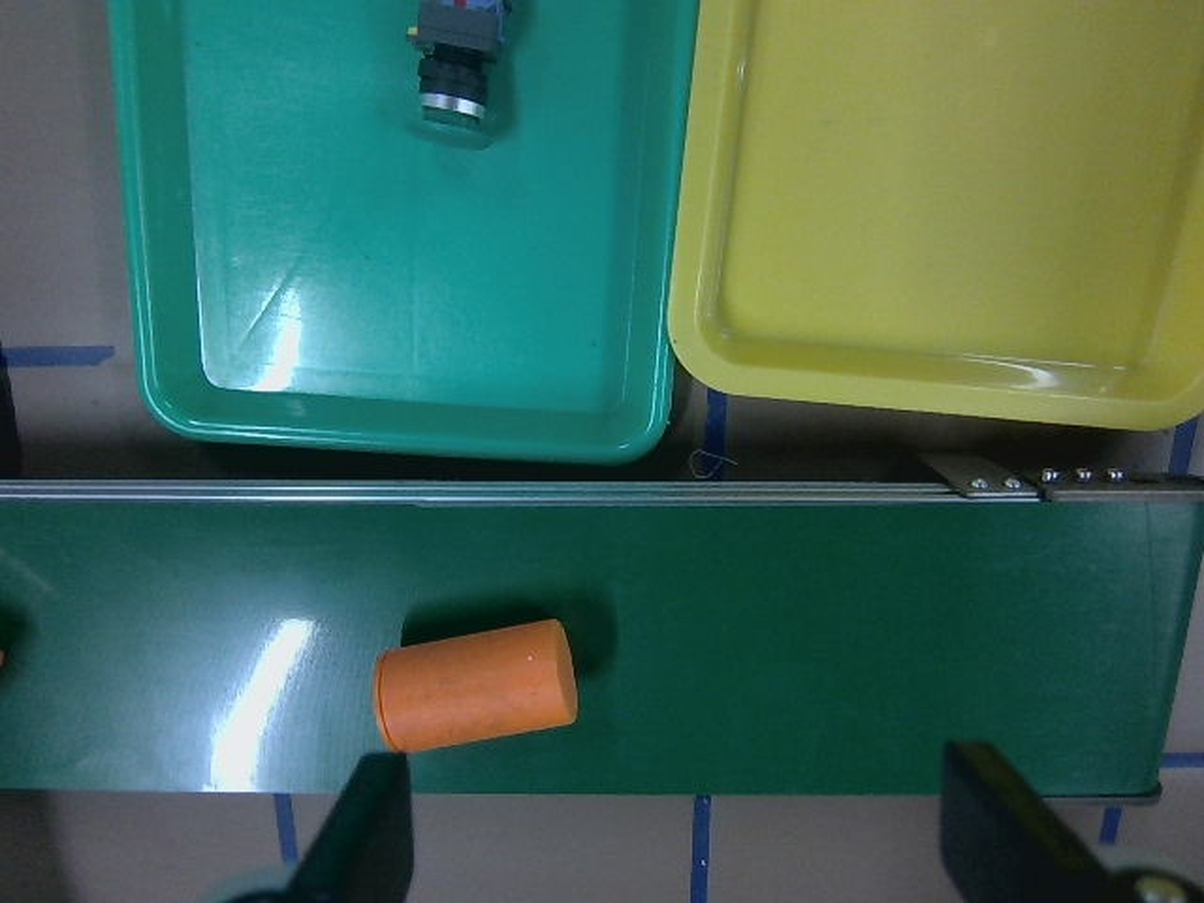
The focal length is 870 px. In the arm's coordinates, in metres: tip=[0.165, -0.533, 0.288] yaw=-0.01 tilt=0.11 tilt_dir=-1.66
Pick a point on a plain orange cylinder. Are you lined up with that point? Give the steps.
Plain orange cylinder: at (503, 681)
Spot straight below the gripper: (639, 456)
Error right in the picture ≈ -0.060 m
Error up in the picture ≈ -0.082 m
Picture right, in the arm's axes = (cos(yaw), sin(yaw)) = (cos(-0.01), sin(-0.01)) = (1.000, -0.010)
Picture up, in the arm's axes = (-sin(yaw), cos(yaw)) = (0.010, 1.000)
Move = error right × picture right + error up × picture up = -0.060 × (1.000, -0.010) + (-0.082) × (0.010, 1.000) = (-0.061, -0.081) m
New position = tip + move = (0.165, -0.533) + (-0.061, -0.081) = (0.104, -0.614) m
Distance to move = √((-0.061)² + (-0.081)²) = 0.101 m
Lined up (within 0.02 m)? 0.101 ≥ 0.02, so no
